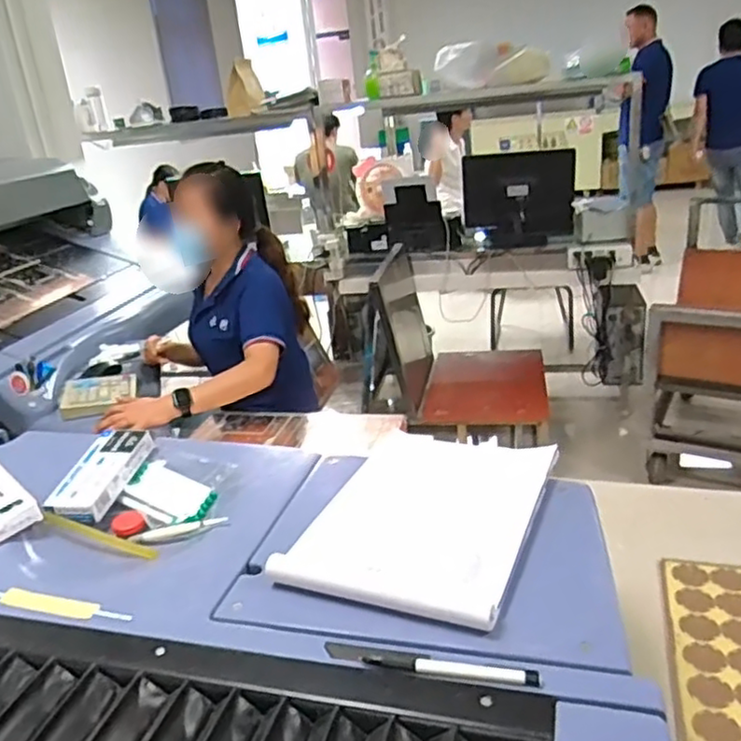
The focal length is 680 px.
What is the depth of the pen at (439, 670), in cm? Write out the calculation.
Edges: (359, 659), (539, 681)
Real size parallel to the image plane ≈ 14.1 cm
Apparent size = √((539 − 359)² + (681 − 659)²) = 181 px
Distance = focal length × real size / apparent size = 680 × 14.1 / 181 = 53.0 cm
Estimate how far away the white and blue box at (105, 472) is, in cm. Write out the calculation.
Edges: (139, 431), (68, 518)
Real size parallel to the image plane ≈ 14.3 cm
Apparent size = √((139 − 68)² + (518 − 431)²) = 112 px
Distance = focal length × real size / apparent size = 680 × 14.3 / 112 = 86.8 cm
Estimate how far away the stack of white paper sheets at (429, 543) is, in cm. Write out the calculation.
Edges: (267, 559), (499, 614)
Real size parallel to the image plane ≈ 25.3 cm
Apparent size = √((499 − 267)² + (614 − 559)²) = 238 px
Distance = focal length × real size / apparent size = 680 × 25.3 / 238 = 72.3 cm
